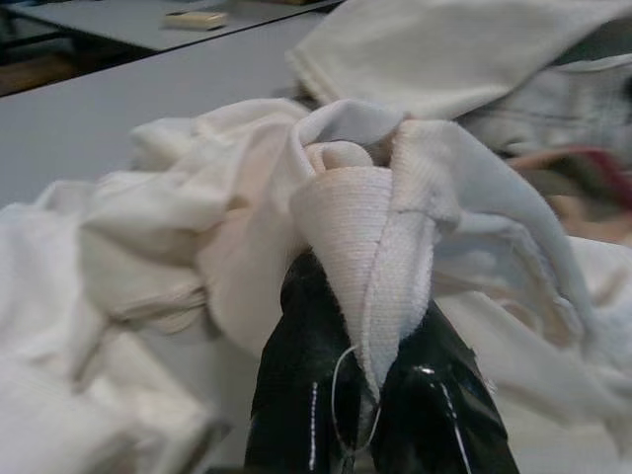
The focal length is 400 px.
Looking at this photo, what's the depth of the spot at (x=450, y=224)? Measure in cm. The camera is 7.7 cm from the spot at (x=450, y=224).
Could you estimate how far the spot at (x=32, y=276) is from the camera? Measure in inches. Close to 7.7 in.
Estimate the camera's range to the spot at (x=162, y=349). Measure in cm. Around 18.8 cm.
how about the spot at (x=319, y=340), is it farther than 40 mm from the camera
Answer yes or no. Yes
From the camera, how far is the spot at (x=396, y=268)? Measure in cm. Its depth is about 6.0 cm.
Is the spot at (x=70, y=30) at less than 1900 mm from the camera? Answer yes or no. Yes
